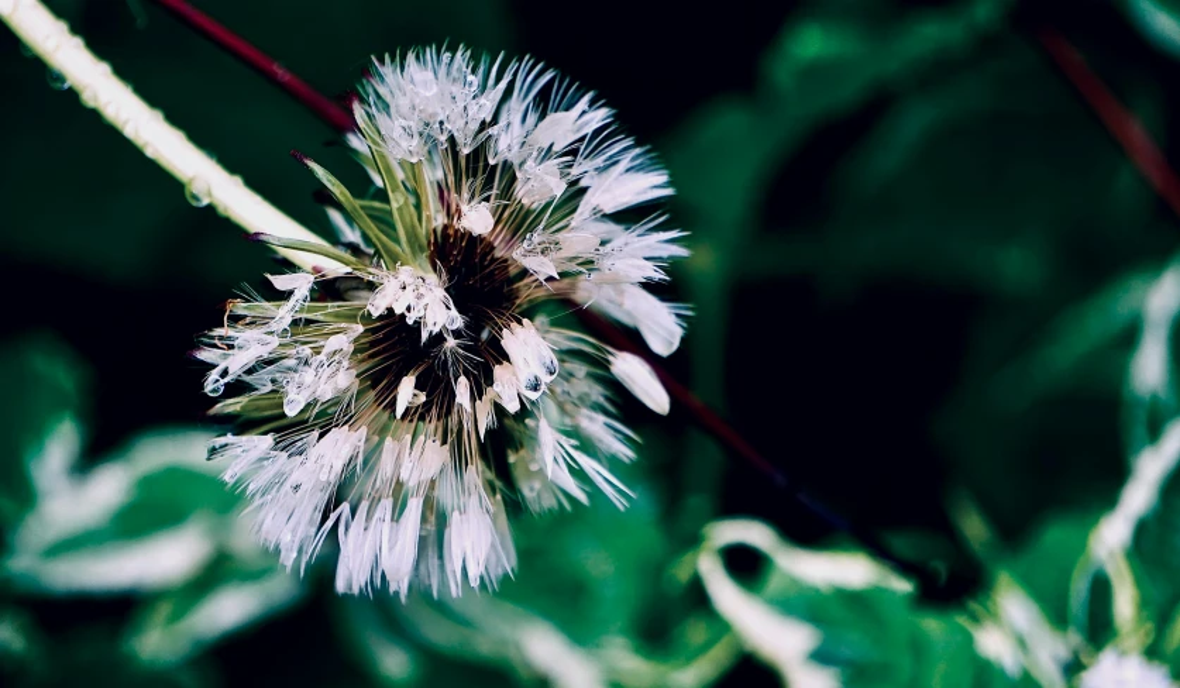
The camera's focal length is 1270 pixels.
Before I go further, how long is the white dandelion seed?
Answer:
I'd say 3.6 centimeters.
